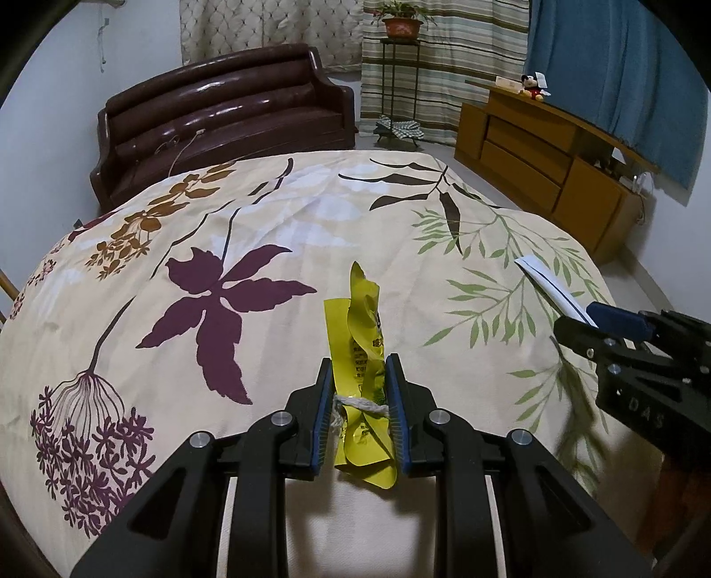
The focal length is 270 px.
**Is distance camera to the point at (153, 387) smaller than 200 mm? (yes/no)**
Yes.

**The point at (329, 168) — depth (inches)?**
13.1 in.

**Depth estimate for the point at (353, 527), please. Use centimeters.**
8.7 cm.

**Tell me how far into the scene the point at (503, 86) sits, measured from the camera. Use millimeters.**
1147 mm.

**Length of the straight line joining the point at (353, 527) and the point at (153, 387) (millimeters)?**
132 mm.

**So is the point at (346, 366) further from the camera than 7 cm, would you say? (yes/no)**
Yes.

